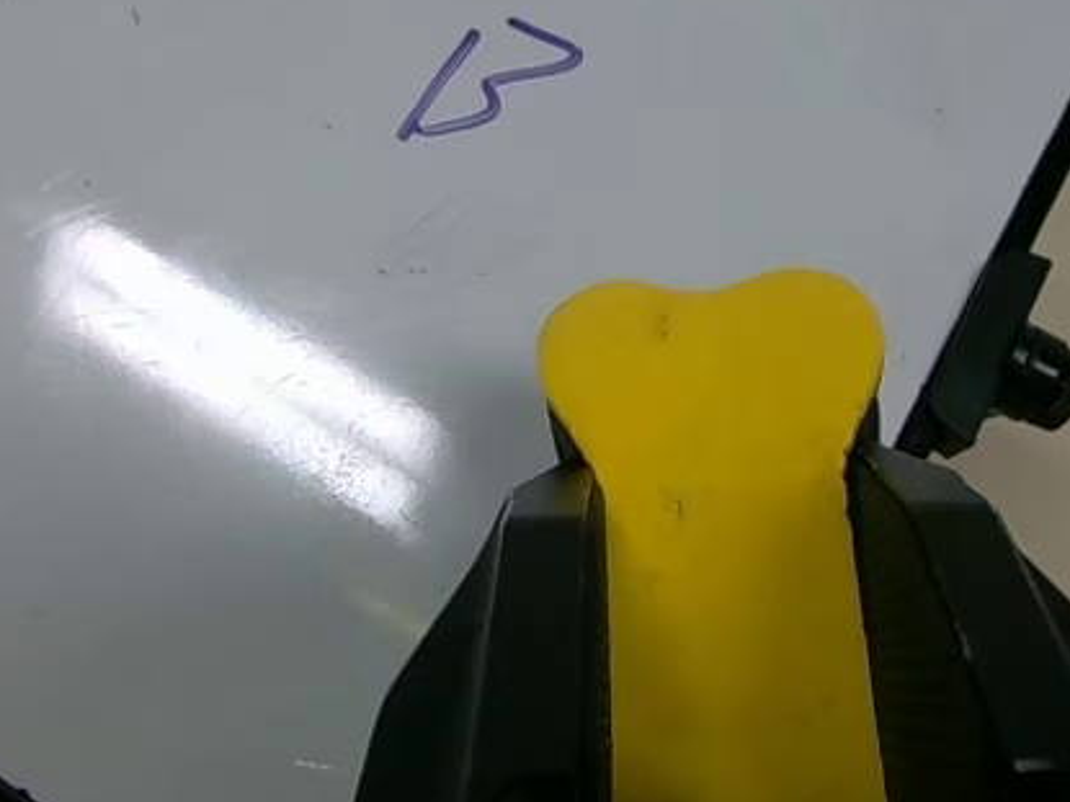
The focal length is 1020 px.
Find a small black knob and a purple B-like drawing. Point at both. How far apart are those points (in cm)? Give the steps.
Small black knob: at (1045, 377), depth ≈ 16.1 cm
Purple B-like drawing: at (571, 60), depth ≈ 17.0 cm
Difference in the image plane ≈ 9.2 cm
Depth difference = 17.0 − 16.1 = 0.9 cm
Straight-line distance = √(difference in the image plane² + depth difference²) = √(9.2² + 0.9²) = 9.2 cm
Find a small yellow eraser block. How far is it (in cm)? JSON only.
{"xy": [715, 408], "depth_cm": 10.2}
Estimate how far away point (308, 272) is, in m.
0.151
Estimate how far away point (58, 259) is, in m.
0.147
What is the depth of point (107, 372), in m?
0.141
